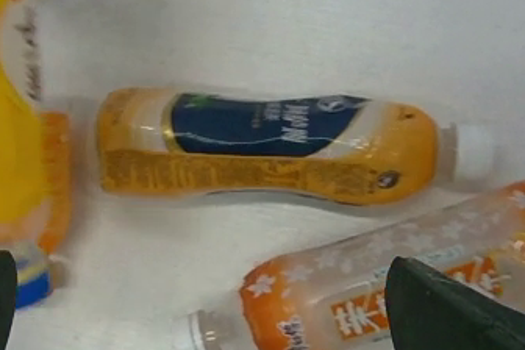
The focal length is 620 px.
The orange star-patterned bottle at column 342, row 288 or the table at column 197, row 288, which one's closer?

The orange star-patterned bottle is closest.

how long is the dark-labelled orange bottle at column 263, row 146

Roughly 21.0 cm at its longest.

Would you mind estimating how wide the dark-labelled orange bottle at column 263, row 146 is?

My estimate is 5.0 cm.

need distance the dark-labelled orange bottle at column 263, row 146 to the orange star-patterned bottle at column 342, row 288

approx 8.4 cm

